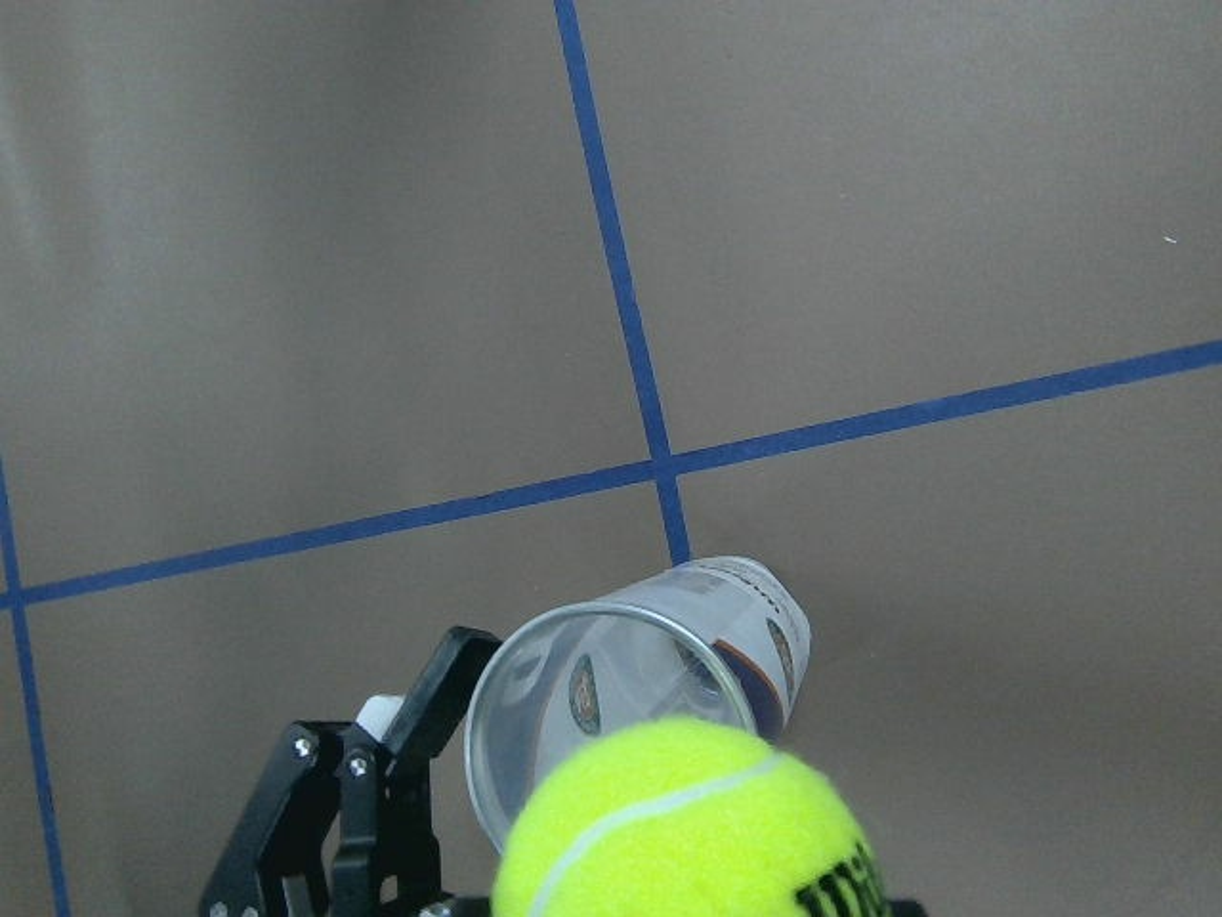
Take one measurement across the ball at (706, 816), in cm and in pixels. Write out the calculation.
Physical span ≈ 5.4 cm
Edges: (518, 816), (852, 816)
Span in pixels = 852 − 518 = 334 px
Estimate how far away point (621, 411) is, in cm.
43.2
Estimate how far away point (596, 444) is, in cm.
43.5
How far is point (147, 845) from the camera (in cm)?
49.5
